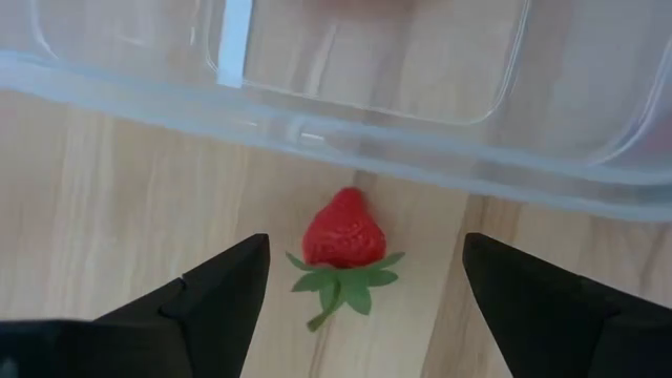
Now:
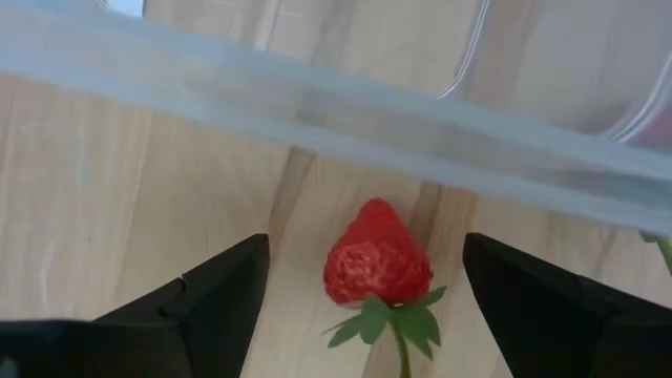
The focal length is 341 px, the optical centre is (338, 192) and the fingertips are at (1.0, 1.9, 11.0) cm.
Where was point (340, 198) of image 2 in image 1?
[400, 209]
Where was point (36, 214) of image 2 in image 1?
[169, 225]
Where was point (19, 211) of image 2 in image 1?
[158, 223]
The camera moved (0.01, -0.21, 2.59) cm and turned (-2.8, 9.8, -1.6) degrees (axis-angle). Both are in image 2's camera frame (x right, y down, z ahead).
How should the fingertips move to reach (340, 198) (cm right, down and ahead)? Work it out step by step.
Same point in image 1: (400, 209)
Lens distortion: small
Corrected for the turn = (400, 209) rotated by (2.8, -9.8, 1.6) degrees = (341, 193)
Parallax in y = 193 - 198 = -5 px, too small to triangulate
Depth ≈ 11.7 cm
Right of the camera = (x - centre x) × depth / focal length = (340 - 338) × 11.7 / 341 = 0.1 cm
Down from the camera = (y - centre y) × depth / focal length = (198 - 192) × 11.7 / 341 = 0.2 cm
From the fingertips = (right, down, depth) - fingertips = (0.1, 0.2, 11.7) - (1.0, 1.9, 11.0) = (-0.9, -1.7, 0.7) cm
Would closing now pinch that exact spot? maybe
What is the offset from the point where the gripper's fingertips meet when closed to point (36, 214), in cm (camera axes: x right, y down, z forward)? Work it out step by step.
Same point in image 1: (169, 225)
Lens distortion: small
Corrected for the turn = (169, 225) rotated by (2.8, -9.8, 1.6) degrees = (89, 205)
Parallax in x = 89 - 36 = 53 px
Pixels from centre = 89 - 338 = -249 px
Depth = (focal length × move right - pixels from centre × move ahead) / parallax = (341 × 0.01 - (-249) × 2.59) / 53 = (3.41 - (-644.91)) / 53 = 648.32 / 53 = 12.2 cm
Right of the camera ≈ -11.0 cm
Down from the camera ≈ 0.8 cm
From the fingertips = (right, down, depth) - fingertips = (-11.0, 0.8, 12.2) - (1.0, 1.9, 11.0) = (-12.0, -1.1, 1.2) cm
Would closing now pinch that exact spot? no
